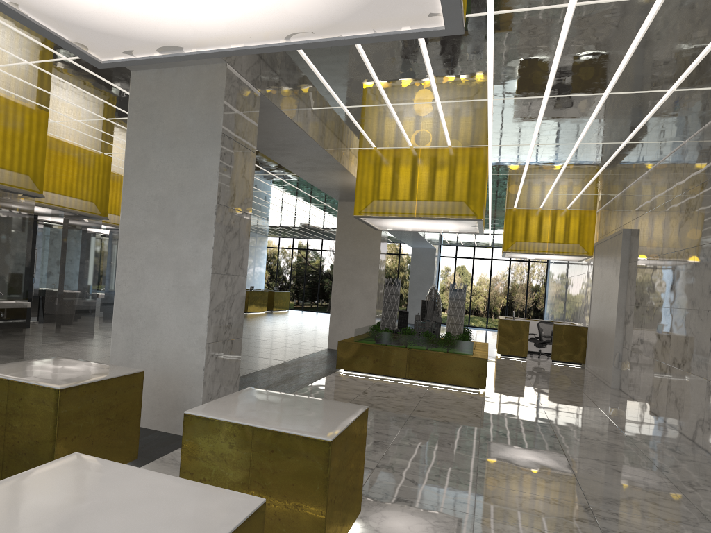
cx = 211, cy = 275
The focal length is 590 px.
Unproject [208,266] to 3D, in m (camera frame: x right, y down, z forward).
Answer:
(-0.04, -0.12, 8.43)

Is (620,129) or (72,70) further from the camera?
(620,129)

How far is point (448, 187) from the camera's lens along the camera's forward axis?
47.5ft

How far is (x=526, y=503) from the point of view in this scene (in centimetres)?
680

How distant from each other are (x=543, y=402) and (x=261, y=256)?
116 feet

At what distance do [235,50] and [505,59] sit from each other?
6.10 metres

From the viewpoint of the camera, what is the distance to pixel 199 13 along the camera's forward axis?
413 centimetres

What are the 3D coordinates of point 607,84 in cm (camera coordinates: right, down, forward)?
(640, -308, 955)

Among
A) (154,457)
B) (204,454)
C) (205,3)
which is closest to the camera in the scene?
(205,3)

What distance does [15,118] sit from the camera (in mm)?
13159

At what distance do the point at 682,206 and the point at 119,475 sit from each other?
45.8ft

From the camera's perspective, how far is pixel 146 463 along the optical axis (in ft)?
23.6

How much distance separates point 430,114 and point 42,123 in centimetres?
862

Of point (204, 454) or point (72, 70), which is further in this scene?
point (72, 70)

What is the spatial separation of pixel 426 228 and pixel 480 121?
17.3 feet

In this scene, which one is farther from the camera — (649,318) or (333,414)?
(649,318)

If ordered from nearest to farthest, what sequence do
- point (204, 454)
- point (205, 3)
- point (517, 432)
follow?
point (205, 3), point (204, 454), point (517, 432)

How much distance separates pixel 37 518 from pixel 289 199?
944 inches

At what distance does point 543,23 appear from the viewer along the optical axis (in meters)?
7.62

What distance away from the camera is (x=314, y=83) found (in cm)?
1060

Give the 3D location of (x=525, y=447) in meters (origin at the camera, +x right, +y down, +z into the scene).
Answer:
(4.97, 2.72, 9.38)

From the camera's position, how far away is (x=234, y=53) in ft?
15.6

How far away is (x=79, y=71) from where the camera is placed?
1091cm
